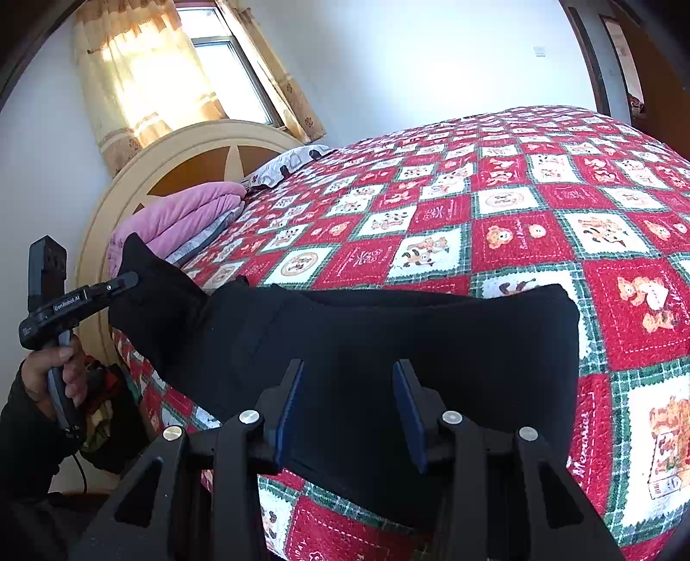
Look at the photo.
For the log: distance between the bed at pixel column 539, row 206 and the spot at pixel column 171, row 106? Measure in millimetres. Reply in plain English. -> Looks like 1616 millimeters.
Between the spot at pixel column 346, row 195 and the bed at pixel column 539, row 206, what's closest to the camera? Reply in plain English. -> That would be the bed at pixel column 539, row 206.
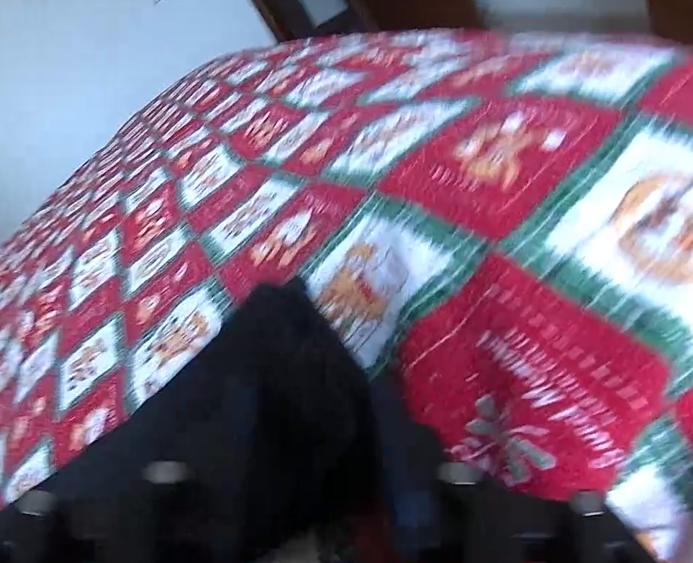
For the log: distance between the spot at pixel column 407, row 541 and the quilt at pixel column 519, row 224? Measure in millimetres. Reply in plain English. -> Looks like 124 millimeters.
Between the spot at pixel column 671, row 332 and the quilt at pixel column 519, row 224, what's closest to the camera? Reply in plain English. -> That would be the spot at pixel column 671, row 332.
